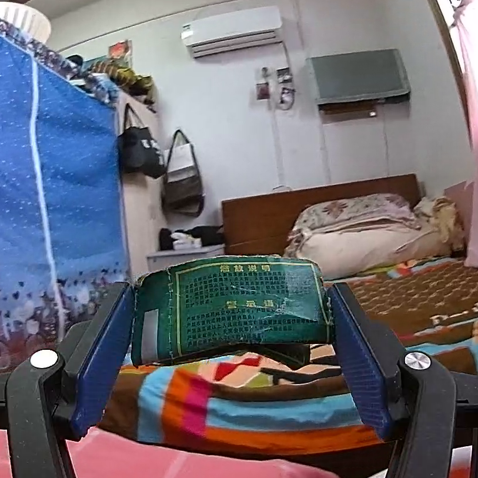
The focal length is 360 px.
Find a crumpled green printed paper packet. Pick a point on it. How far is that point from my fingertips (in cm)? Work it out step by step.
Where the fingertips would meet: pixel (228, 293), depth ≈ 12.9 cm
Crumpled green printed paper packet: pixel (229, 306), depth ≈ 10.2 cm
Forward = object depth - fingertip depth = 10.2 - 12.9 = -2.7 cm
Right of the fingertips ≈ 0.0 cm
Down from the fingertips ≈ -0.4 cm
Straight-line distance = sqrt(forward^2 + right^2 + down^2) = sqrt((-2.7)^2 + 0.0^2 + (-0.4)^2) = 2.7 cm
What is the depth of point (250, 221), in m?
2.507
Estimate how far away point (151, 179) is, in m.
2.513
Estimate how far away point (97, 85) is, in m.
1.870
